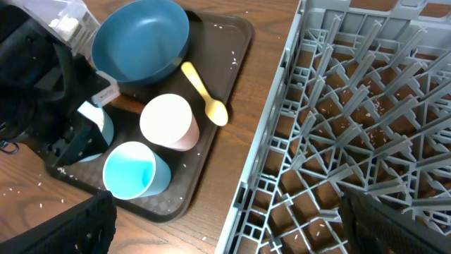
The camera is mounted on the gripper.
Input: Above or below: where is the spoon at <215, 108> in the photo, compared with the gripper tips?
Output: above
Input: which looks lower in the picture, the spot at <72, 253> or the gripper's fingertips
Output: the spot at <72, 253>
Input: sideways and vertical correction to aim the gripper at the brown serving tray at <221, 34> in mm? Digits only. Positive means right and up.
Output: (-7, 48)
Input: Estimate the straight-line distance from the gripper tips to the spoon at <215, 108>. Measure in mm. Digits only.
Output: 300
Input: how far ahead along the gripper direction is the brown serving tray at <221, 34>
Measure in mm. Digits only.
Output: 432
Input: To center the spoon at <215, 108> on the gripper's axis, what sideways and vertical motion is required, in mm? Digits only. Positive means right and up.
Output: (-16, -63)
